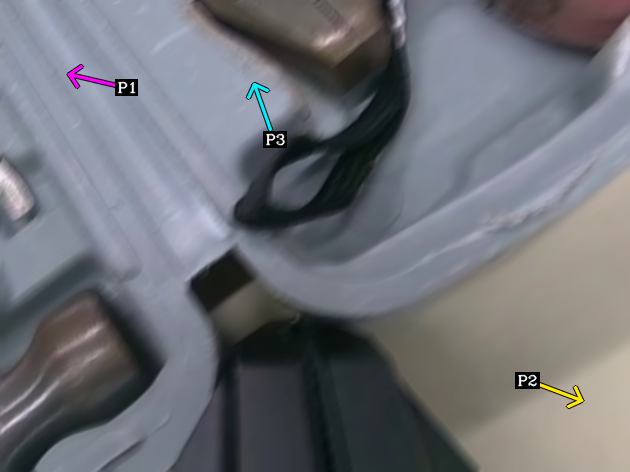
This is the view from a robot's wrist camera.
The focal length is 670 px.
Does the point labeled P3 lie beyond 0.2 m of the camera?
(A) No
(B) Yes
(A)

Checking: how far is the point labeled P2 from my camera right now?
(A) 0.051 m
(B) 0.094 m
(B)

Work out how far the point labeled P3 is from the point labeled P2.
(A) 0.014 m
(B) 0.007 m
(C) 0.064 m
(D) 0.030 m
(C)

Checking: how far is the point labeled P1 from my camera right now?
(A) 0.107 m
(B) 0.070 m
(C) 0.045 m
(A)

